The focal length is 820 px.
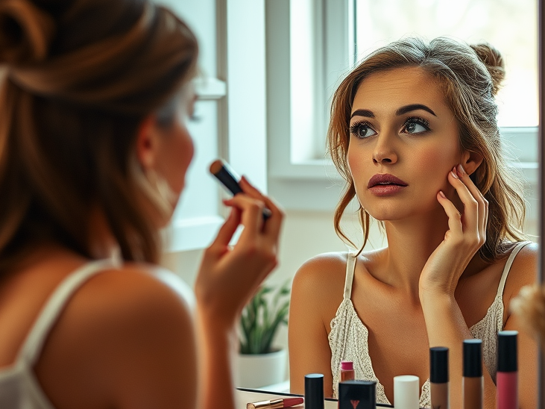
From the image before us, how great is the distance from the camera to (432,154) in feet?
3.46

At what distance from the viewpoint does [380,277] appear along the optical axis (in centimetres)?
115

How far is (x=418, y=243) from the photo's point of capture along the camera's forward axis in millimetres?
1122

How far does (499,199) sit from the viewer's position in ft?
3.67

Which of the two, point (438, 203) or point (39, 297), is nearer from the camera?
point (39, 297)

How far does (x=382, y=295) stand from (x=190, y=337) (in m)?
0.57

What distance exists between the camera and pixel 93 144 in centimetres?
60

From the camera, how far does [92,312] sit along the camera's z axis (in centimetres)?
56

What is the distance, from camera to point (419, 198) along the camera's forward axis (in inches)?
42.2

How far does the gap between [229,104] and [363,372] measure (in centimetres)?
44

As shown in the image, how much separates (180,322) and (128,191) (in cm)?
11

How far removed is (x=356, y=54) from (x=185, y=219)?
394 mm

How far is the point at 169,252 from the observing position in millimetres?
1189

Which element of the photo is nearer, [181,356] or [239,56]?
[181,356]

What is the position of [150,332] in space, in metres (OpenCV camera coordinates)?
(-0.08, 0.09, 0.57)

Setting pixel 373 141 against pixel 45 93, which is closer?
pixel 45 93

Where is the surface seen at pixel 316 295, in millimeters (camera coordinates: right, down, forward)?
(62, 128, 1153)

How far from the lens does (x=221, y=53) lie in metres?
1.20

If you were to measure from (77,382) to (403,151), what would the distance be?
602 mm

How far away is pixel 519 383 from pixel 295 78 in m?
0.61

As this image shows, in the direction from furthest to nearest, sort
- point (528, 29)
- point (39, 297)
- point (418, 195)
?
point (528, 29) → point (418, 195) → point (39, 297)

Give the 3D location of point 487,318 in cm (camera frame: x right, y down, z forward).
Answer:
(27, 14, 103)

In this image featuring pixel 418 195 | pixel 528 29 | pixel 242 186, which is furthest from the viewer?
pixel 528 29
